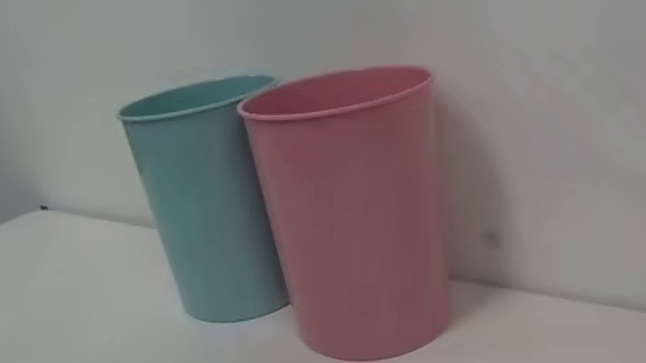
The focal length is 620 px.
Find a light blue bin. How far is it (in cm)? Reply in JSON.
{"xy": [195, 164], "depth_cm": 55.7}
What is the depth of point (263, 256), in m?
0.608
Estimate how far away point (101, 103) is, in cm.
89.5
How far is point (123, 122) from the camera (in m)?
0.573
